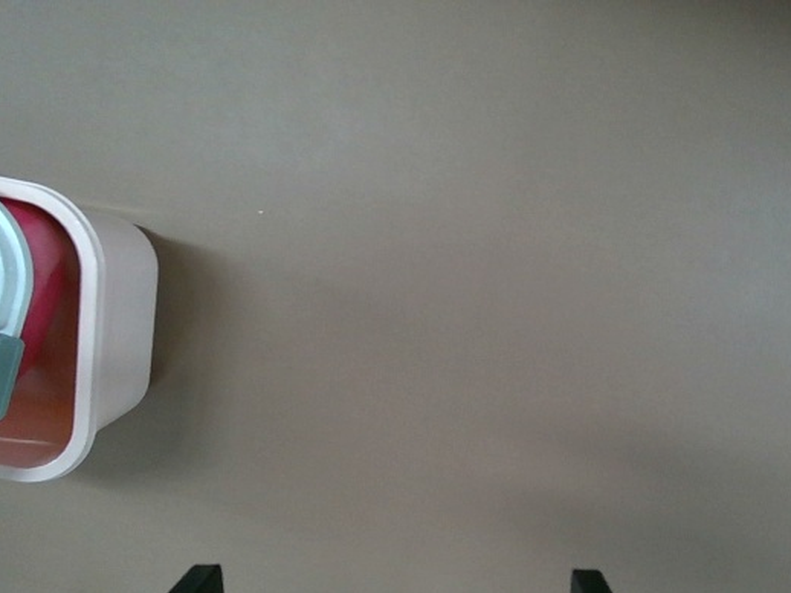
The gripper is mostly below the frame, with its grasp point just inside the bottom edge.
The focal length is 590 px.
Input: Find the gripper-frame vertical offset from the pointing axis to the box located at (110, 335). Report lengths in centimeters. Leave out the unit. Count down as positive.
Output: -5.0
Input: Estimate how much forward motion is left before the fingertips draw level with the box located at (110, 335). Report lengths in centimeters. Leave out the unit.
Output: 32.2
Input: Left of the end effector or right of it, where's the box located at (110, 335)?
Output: left
